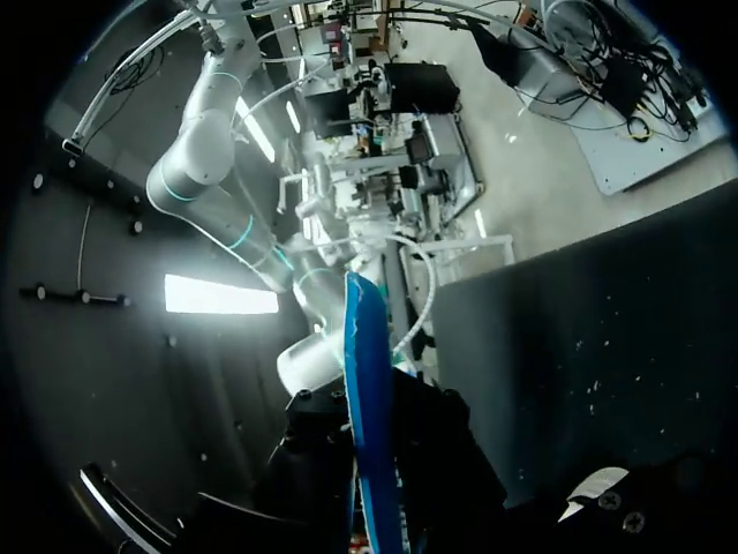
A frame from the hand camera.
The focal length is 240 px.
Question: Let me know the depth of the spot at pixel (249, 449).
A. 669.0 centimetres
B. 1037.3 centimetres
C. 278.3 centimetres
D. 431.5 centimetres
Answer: C

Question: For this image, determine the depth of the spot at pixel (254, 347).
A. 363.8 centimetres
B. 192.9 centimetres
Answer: A

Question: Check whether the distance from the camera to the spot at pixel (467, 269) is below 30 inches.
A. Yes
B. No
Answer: B

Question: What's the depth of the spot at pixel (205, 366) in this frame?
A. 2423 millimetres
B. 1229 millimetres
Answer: A

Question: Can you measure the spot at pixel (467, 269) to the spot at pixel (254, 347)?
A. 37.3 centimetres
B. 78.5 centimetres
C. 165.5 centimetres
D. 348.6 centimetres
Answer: D

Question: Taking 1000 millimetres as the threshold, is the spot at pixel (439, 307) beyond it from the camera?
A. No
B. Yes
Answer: A

